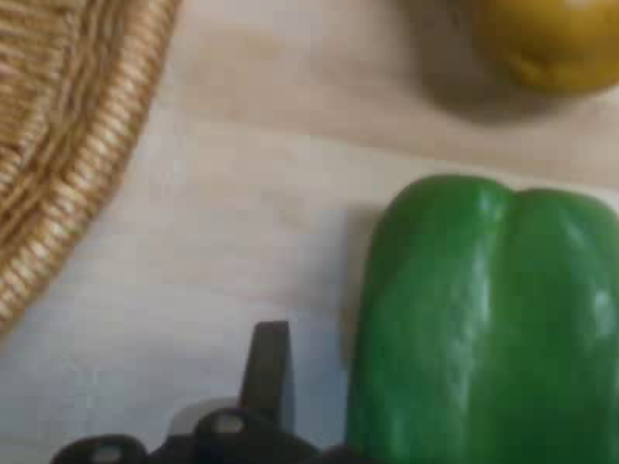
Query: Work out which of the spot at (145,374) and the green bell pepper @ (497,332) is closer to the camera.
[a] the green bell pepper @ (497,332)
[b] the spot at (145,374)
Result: a
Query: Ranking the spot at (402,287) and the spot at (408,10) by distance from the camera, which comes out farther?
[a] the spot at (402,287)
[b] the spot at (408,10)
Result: b
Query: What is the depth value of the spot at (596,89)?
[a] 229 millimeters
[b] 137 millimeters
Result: a
